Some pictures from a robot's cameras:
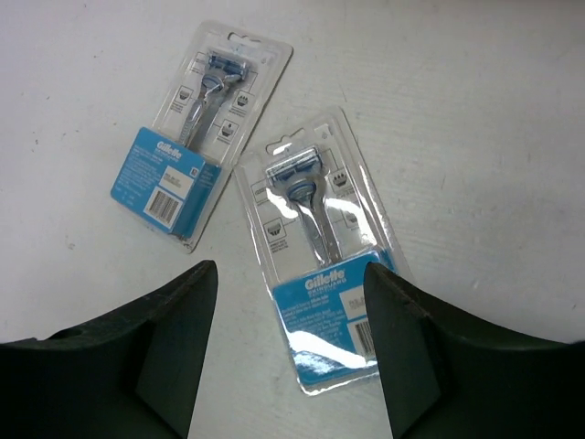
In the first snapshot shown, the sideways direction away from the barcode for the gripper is right.
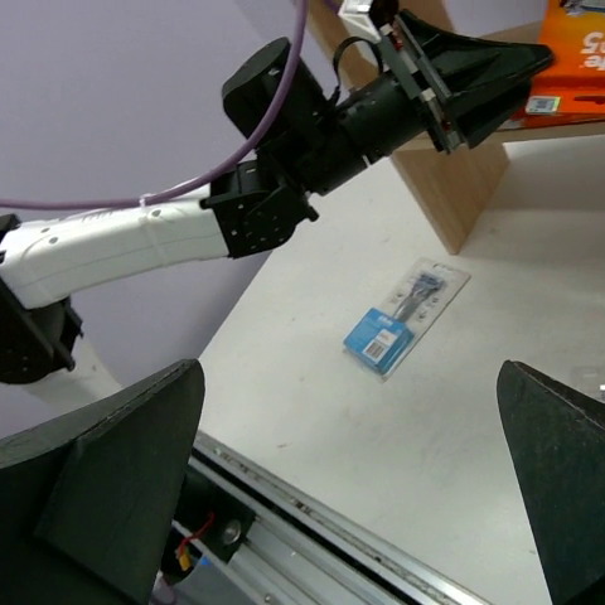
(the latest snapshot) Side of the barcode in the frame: right.
